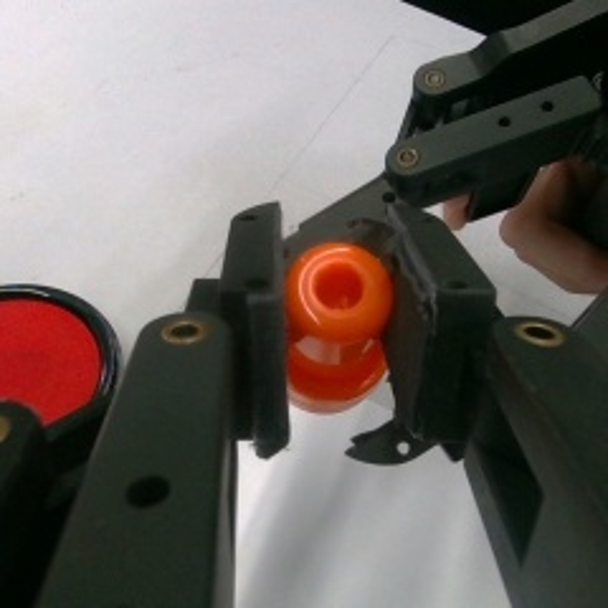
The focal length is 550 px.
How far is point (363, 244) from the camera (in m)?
0.112
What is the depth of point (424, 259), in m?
0.092
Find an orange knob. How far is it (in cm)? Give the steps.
Position in the image: (340, 297)
Endpoints: (339, 244), (339, 409)
Size in the image = 409 − 244 = 165 px
Real size ≈ 3.2 cm
Depth = focal length × real size / size in the image = 550 × 3.2 / 165 = 10.7 cm
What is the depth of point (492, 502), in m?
0.079
